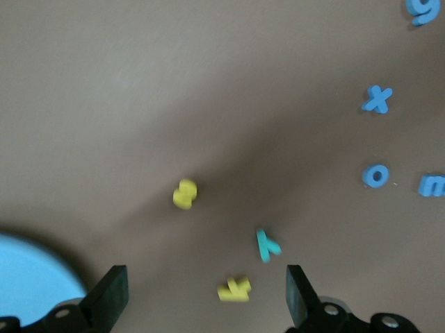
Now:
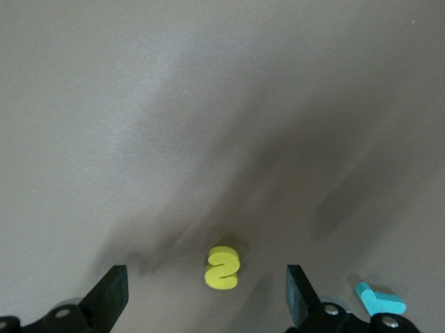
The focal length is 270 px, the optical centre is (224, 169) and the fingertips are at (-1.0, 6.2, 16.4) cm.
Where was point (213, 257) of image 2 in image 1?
[182, 184]
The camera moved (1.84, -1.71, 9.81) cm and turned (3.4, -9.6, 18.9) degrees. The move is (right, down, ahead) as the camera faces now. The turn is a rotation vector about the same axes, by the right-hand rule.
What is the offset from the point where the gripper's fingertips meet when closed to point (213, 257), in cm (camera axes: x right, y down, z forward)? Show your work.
In image 1: (182, 184)
Lens distortion: small
With the camera's turn undone = (182, 184) rotated by (-3.4, 9.6, -18.9) degrees = (236, 205)
Disparity in y = 205 − 257 = -52 px
Pixels from centre = 205 − 169 = 36 px
Depth = (focal length × move down − pixels from centre × move ahead) ÷ disparity = (270 × (-1.71) − 36 × 9.81) ÷ (-52) = (-461.7 − 353.16) ÷ (-52) = -814.86 ÷ (-52) = 15.7 cm
Right of the camera = (x − centre x) × depth ÷ focal length = (213 − 224) × 15.7 ÷ 270 = -0.6 cm
Down from the camera = (y − centre y) × depth ÷ focal length = (257 − 169) × 15.7 ÷ 270 = 5.1 cm
From the fingertips = (right, down, depth) − fingertips = (-0.6, 5.1, 15.7) − (-1.0, 6.2, 16.4) = (0.4, -1.1, -0.7) cm
Between the fingers? maybe
